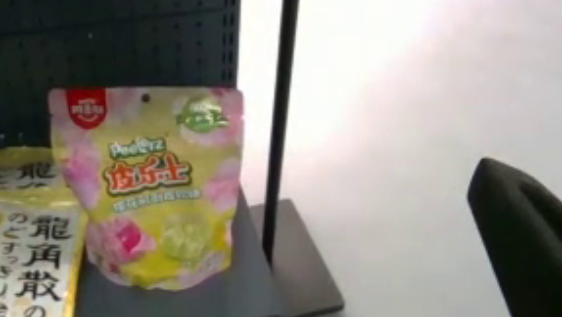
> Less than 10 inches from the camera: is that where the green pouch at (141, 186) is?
No
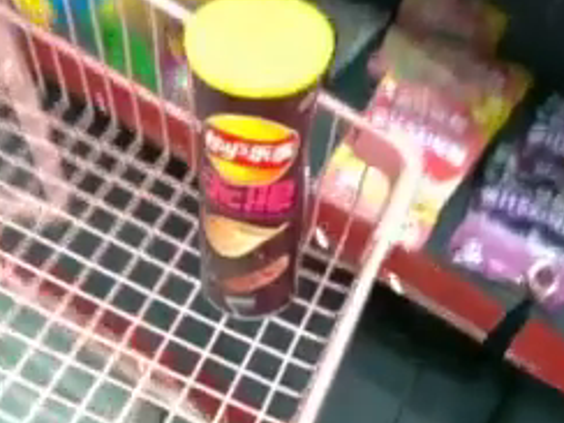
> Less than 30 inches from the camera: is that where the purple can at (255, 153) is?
Yes
